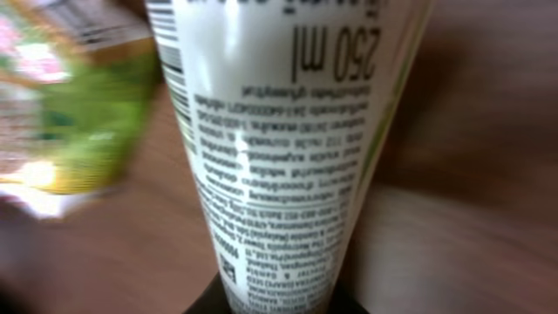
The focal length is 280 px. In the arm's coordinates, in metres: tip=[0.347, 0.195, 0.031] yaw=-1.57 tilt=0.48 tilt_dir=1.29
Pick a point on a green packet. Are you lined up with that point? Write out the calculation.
Green packet: pixel (78, 56)
Where the gripper would land: (315, 209)
Gap right in the image ≈ -0.077 m
Gap up in the image ≈ 0.065 m
Image right, in the arm's axes = (cos(yaw), sin(yaw)) = (cos(-1.57), sin(-1.57)) = (0.001, -1.000)
Image up, in the arm's axes = (-sin(yaw), cos(yaw)) = (1.000, 0.001)
Move = gap right * image right + gap up * image up = -0.077 * (0.001, -1.000) + 0.065 * (1.000, 0.001) = (0.065, 0.077) m
New position = tip + move = (0.347, 0.195) + (0.065, 0.077) = (0.412, 0.272) m
Distance to move = sqrt(0.065^2 + 0.077^2) = 0.101 m
Lined up (within 0.02 m)? 0.101 >= 0.02, so no
